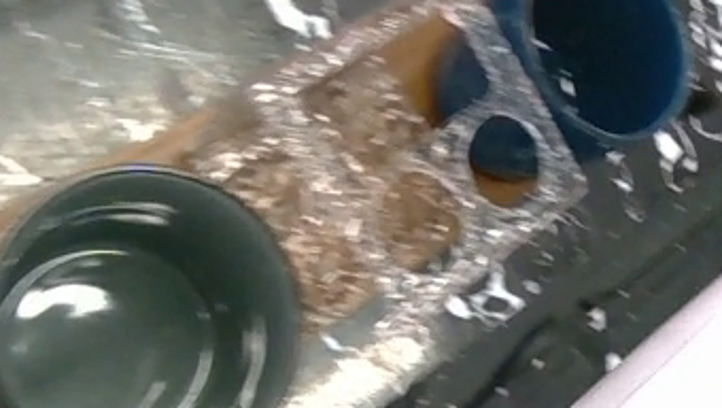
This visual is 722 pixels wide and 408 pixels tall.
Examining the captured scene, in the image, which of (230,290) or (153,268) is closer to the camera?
(230,290)

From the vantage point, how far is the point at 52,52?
15.69 inches

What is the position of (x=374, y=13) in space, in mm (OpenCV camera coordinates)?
(9, -90, 460)

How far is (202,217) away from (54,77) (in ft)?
0.41

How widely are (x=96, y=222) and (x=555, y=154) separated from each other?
0.549 ft

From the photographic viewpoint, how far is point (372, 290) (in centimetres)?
41.1

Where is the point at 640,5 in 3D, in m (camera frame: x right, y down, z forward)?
(0.125, -0.089, 0.408)

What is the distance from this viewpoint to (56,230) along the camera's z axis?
308mm

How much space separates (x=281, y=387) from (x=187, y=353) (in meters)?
0.09

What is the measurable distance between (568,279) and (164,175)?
264 mm

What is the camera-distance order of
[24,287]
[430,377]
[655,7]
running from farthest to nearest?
1. [430,377]
2. [655,7]
3. [24,287]

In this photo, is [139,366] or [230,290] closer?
[230,290]

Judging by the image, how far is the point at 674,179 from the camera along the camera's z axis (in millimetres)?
530

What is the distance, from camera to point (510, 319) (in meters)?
0.47

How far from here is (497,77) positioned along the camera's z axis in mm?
355

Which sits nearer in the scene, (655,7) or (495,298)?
(655,7)

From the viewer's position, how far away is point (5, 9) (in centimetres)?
39.6

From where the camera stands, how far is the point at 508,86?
0.35 metres

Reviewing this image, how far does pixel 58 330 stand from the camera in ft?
1.17

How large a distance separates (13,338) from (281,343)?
0.363 ft

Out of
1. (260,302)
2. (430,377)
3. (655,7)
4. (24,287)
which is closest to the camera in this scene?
(260,302)

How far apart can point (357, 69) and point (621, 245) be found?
18.4 cm

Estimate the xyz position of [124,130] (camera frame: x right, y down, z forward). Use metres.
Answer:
(-0.093, -0.028, 0.403)
